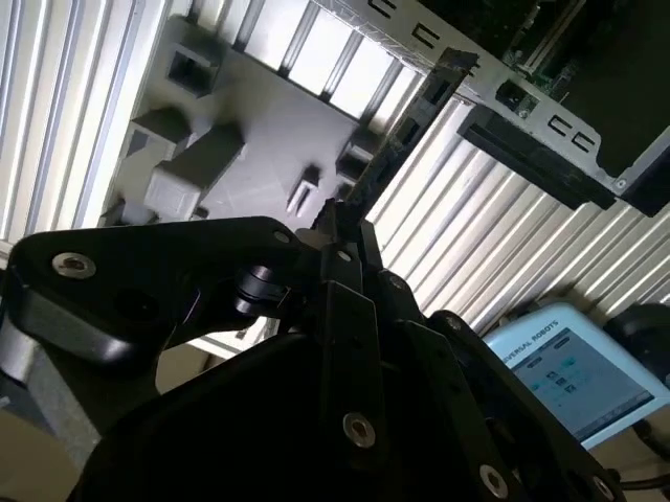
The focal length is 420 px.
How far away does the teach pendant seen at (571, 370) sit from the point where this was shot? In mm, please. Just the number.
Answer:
453
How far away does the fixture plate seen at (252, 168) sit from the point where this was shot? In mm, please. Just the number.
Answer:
372
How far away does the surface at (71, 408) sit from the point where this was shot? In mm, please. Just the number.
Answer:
62
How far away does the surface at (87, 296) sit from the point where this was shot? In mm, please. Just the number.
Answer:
67
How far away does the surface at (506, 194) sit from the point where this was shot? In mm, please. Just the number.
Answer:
384
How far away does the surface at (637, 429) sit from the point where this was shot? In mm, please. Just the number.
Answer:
1714
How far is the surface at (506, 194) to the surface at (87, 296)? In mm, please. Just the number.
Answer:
380
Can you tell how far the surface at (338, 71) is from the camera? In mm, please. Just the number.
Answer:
338
